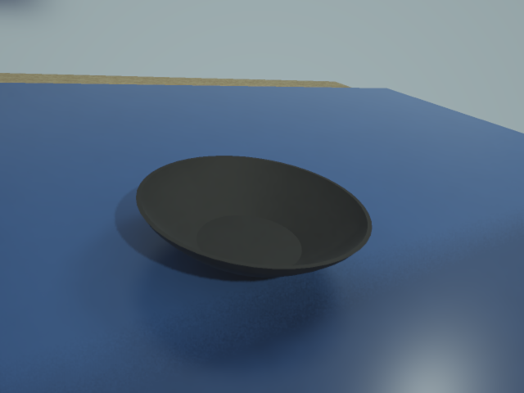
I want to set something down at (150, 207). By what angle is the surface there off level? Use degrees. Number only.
48
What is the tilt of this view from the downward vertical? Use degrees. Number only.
64
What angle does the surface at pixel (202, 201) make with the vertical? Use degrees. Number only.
52
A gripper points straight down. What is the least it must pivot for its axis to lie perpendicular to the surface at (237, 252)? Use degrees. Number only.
0
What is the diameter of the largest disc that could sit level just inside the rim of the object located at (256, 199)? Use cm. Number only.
16
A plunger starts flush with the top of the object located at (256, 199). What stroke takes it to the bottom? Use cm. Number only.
4
